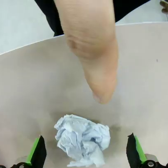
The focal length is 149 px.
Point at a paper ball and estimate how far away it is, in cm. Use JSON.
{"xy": [82, 140], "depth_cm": 13.7}
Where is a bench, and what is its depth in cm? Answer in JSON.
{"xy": [162, 82], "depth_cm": 15.7}
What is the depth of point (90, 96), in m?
0.15
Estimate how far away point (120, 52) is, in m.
0.15
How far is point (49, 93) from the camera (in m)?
0.15
